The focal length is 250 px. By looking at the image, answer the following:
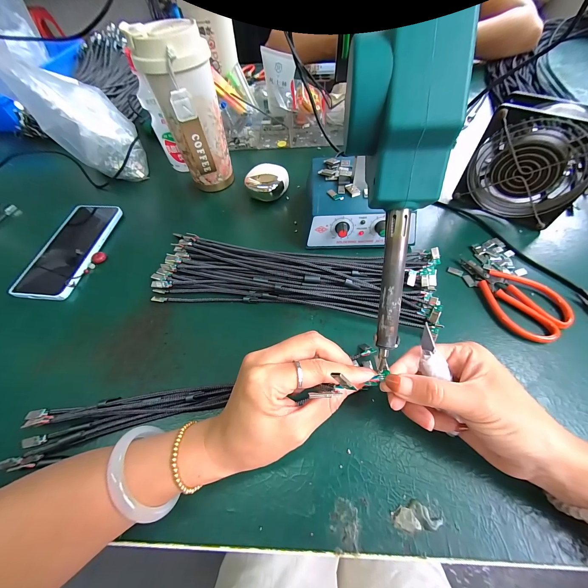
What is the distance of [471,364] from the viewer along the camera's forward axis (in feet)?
0.580

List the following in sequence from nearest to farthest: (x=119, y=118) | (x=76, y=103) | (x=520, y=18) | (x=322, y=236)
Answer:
(x=322, y=236), (x=76, y=103), (x=119, y=118), (x=520, y=18)

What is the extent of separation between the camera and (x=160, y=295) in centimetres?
31.5

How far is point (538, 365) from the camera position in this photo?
9.31 inches

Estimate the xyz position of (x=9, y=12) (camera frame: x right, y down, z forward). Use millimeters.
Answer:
(-647, -641, 576)

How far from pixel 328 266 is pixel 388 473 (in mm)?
205

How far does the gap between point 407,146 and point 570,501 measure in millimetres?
240

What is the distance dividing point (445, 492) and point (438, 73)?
271mm

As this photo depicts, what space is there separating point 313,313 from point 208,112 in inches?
11.59

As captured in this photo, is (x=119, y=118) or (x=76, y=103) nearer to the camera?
(x=76, y=103)

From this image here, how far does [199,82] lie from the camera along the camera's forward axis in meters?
0.305

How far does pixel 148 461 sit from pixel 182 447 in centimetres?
2.9

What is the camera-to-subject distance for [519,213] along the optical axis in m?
0.325

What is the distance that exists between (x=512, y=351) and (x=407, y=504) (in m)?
0.173

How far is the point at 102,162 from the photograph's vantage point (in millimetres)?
420

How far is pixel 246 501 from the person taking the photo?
202 mm

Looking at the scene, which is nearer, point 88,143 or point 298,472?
point 298,472

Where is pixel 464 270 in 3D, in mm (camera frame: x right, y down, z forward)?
(203, -28, 301)

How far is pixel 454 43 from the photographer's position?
111 mm

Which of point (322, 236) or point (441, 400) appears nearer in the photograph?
point (441, 400)

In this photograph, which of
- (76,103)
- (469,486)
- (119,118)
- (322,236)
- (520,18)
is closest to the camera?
(469,486)

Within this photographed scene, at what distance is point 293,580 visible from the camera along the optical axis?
265mm

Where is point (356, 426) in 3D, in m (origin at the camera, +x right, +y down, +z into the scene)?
(0.055, 0.117, 0.223)
